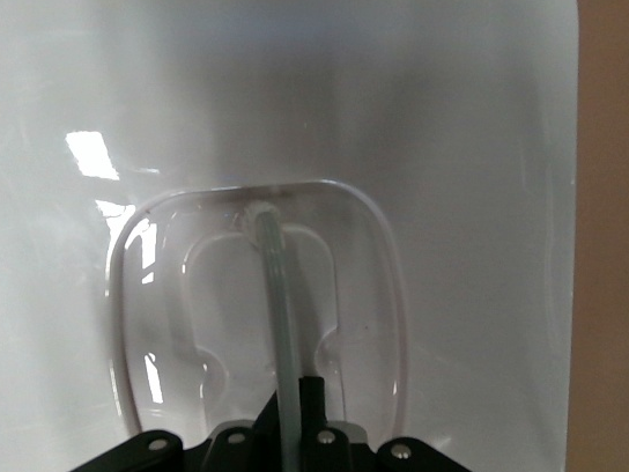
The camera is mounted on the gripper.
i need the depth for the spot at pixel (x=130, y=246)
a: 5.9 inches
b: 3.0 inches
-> a
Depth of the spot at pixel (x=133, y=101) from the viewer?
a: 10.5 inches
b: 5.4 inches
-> b
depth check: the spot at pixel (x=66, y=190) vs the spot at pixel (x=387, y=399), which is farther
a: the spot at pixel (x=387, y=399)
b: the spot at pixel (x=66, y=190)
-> a
